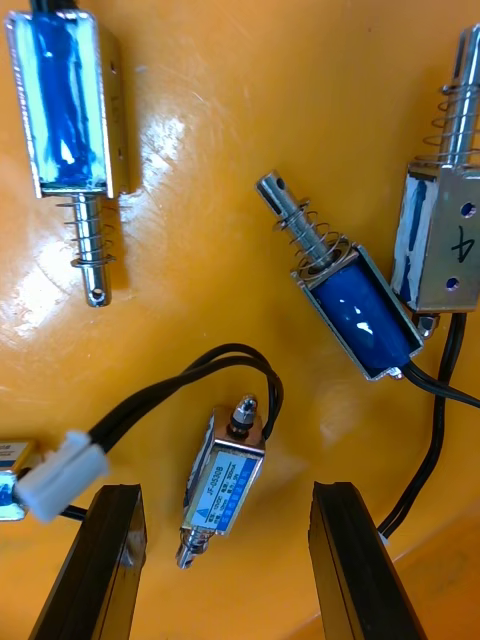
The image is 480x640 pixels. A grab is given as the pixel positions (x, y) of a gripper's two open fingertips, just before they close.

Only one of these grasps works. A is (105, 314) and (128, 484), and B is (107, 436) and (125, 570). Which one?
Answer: A

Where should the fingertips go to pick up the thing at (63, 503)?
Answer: [[115, 345], [140, 457]]

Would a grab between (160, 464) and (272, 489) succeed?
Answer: Yes

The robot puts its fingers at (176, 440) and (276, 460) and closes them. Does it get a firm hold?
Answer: Yes

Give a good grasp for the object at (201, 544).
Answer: [[150, 459], [274, 500]]

